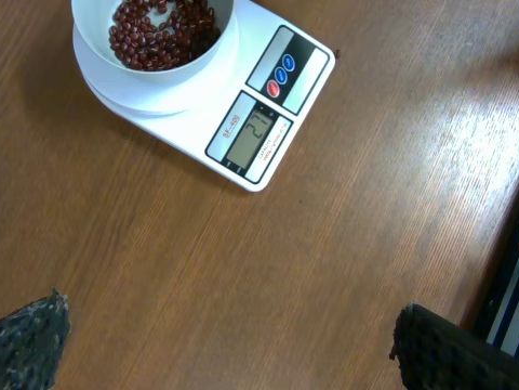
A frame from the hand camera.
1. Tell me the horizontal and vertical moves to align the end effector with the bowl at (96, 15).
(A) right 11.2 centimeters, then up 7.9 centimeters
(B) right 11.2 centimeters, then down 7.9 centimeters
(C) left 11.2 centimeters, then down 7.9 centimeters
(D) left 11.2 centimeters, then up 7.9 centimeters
D
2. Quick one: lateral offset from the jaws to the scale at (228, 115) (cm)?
Left 0.8 centimeters
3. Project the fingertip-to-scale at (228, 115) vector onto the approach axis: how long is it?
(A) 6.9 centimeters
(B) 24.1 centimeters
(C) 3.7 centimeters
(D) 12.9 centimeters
B
